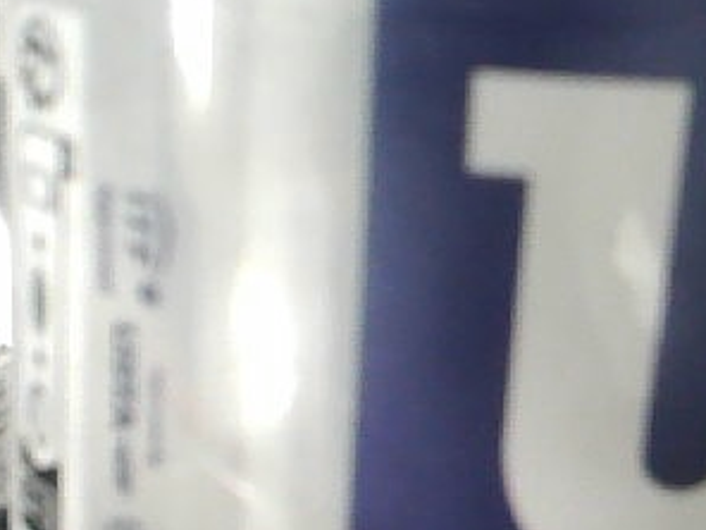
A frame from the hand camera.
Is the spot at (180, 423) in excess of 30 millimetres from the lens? Yes.
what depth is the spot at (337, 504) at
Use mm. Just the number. 63
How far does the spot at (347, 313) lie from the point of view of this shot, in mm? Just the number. 61
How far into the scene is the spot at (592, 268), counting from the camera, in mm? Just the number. 60
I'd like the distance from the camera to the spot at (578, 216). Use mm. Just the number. 60
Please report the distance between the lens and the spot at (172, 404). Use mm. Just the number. 65
